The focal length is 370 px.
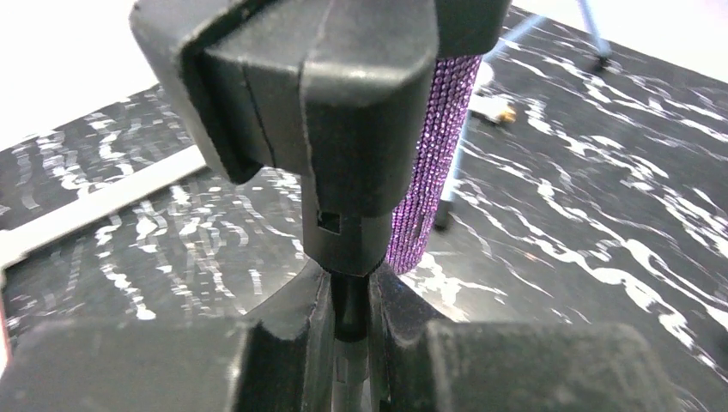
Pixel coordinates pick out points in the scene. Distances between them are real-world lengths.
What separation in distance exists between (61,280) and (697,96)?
0.767 metres

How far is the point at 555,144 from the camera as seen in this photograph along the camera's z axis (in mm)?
434

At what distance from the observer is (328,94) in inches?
1.86

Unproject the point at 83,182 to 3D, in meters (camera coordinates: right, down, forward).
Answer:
(-0.325, -0.032, 0.435)

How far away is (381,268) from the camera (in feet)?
0.381

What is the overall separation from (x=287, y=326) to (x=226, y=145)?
0.036m

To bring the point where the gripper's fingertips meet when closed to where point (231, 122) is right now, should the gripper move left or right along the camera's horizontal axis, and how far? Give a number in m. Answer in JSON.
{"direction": "left", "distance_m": 0.017}

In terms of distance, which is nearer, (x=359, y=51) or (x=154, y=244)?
(x=359, y=51)

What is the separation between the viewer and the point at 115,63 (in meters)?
0.510

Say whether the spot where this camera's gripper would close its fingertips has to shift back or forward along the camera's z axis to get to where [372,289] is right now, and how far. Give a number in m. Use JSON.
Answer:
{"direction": "back", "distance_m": 0.052}

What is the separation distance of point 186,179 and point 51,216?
0.435ft

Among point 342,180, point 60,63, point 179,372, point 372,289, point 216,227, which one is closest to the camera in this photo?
point 179,372

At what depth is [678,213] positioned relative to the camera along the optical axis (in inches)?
14.46

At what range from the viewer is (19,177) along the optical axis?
44.6 centimetres

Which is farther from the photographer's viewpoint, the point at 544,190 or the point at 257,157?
the point at 544,190

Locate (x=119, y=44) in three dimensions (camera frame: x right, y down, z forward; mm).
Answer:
(-325, -226, 502)

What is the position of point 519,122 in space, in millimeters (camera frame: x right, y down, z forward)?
(203, -109, 462)

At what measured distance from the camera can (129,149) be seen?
46.8cm

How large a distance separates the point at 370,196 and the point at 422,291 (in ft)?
0.934

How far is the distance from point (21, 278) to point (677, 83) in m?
0.807

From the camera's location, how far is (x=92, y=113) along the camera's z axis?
518mm

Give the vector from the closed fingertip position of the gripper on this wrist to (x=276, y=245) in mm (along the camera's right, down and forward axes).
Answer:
(-78, 17, 219)

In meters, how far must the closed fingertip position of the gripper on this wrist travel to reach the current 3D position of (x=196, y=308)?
0.241

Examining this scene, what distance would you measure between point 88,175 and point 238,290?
0.864ft

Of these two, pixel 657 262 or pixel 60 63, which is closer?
pixel 657 262

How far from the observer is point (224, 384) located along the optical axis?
0.104ft

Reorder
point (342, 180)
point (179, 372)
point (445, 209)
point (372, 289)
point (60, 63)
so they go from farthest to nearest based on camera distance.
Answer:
point (60, 63) > point (445, 209) > point (372, 289) > point (342, 180) > point (179, 372)
